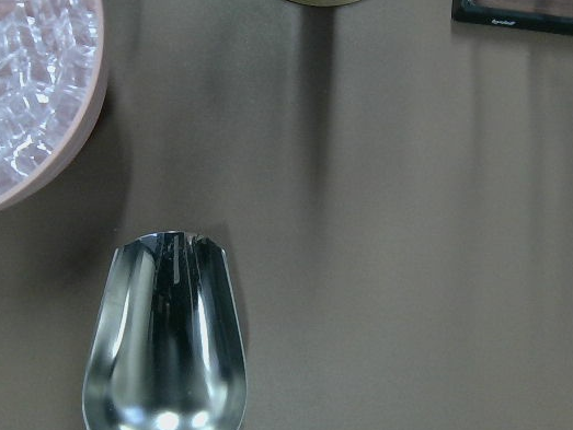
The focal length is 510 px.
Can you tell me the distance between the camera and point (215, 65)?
351 mm

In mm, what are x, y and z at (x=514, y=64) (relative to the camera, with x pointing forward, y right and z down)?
(366, 162, -108)

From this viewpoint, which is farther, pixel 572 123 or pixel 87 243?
pixel 572 123

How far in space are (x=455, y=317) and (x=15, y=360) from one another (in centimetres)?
29.9

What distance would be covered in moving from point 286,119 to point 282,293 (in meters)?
0.12

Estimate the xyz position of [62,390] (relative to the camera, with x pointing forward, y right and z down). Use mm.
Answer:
(332, -149, 117)

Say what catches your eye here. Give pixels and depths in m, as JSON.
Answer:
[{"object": "metal scoop", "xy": [167, 363], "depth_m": 0.309}]

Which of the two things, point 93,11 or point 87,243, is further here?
point 87,243

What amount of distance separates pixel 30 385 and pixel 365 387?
0.23 metres

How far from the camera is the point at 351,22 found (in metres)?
0.36

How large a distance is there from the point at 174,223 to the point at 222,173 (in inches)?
1.87

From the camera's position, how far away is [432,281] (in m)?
0.35

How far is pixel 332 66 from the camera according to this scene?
35.7 centimetres

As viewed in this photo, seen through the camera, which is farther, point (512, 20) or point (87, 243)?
point (512, 20)

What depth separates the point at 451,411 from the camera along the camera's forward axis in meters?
0.35

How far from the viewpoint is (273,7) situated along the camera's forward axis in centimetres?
35.7

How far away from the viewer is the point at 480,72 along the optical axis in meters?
0.36

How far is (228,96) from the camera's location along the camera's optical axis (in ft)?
1.15
